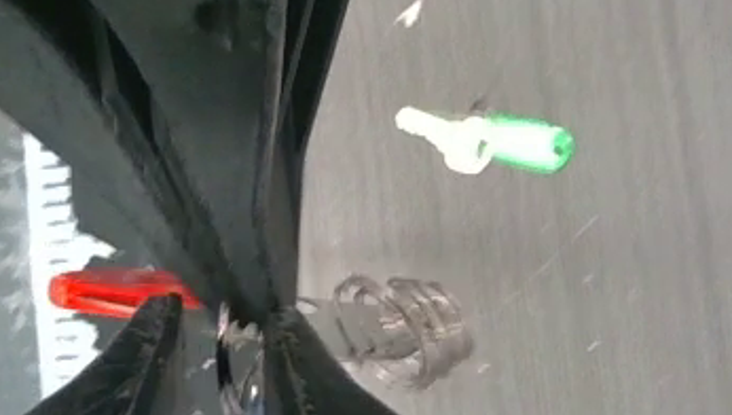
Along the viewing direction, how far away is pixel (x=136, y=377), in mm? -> About 102 millimeters
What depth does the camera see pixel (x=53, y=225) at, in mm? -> About 509 millimeters
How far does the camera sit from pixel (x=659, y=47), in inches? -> About 19.3 inches
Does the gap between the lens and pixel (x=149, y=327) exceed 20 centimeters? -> Nope
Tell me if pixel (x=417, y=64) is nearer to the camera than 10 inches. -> Nope
